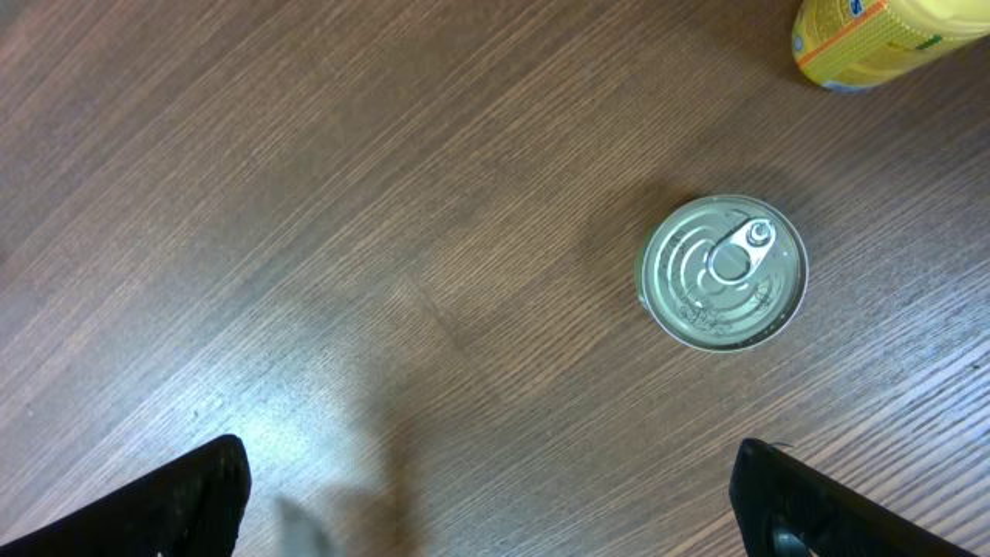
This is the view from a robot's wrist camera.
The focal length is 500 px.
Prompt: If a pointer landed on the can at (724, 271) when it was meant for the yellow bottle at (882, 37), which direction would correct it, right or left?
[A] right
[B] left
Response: A

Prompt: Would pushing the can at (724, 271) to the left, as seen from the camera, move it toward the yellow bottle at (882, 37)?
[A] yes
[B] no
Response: B

